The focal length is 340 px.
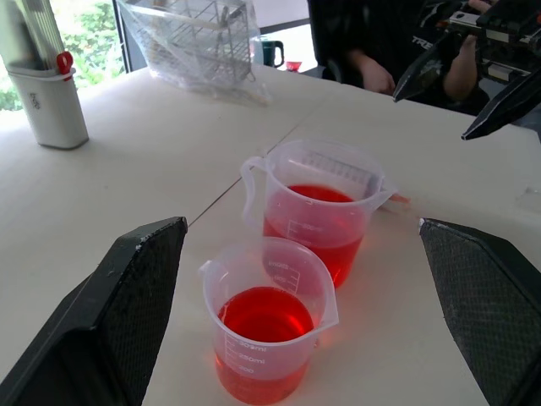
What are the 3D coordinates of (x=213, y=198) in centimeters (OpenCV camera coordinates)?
(-6.4, -0.6, 37.1)

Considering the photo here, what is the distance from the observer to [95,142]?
1.461 ft

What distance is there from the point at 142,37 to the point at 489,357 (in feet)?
2.114

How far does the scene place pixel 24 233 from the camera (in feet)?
1.003

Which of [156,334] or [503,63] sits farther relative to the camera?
[503,63]

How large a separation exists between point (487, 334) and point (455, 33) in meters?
0.285

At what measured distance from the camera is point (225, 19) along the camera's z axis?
1.654ft

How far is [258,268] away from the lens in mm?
235

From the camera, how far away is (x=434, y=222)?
94 mm

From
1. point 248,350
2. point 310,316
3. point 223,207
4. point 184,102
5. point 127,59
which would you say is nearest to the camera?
point 248,350

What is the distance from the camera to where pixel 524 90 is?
0.220m

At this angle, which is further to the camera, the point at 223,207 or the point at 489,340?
the point at 223,207

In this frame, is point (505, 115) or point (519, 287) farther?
point (505, 115)

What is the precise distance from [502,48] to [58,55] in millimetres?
440

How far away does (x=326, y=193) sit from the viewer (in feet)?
0.990

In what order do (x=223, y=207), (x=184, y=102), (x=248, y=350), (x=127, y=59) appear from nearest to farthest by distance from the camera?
1. (x=248, y=350)
2. (x=223, y=207)
3. (x=184, y=102)
4. (x=127, y=59)

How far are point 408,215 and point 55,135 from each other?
0.441 meters

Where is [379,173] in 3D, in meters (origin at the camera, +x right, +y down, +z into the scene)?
(0.086, -0.024, 0.265)

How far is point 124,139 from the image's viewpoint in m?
0.456

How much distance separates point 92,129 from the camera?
470mm

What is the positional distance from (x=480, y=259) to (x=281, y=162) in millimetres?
233

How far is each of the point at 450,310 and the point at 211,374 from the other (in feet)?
0.632

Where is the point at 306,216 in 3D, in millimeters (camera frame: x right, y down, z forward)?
(26, 9, 243)
